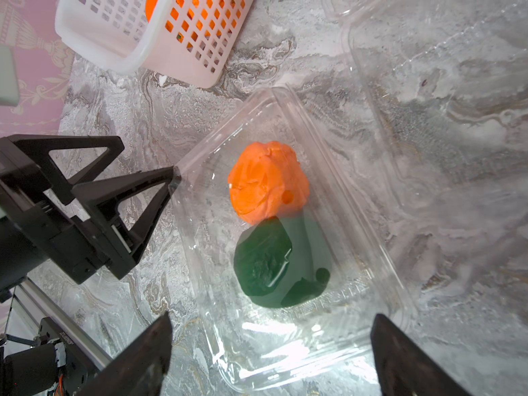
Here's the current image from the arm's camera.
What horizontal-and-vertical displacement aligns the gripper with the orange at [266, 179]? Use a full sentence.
For the TCP to aim directly at the orange at [266, 179], the required in-plane correction is 0.2 cm to the left and 2.7 cm up.
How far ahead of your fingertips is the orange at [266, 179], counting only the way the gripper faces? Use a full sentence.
Along the gripper's pointing direction, the orange at [266, 179] lies ahead of the fingertips by 8.8 cm.
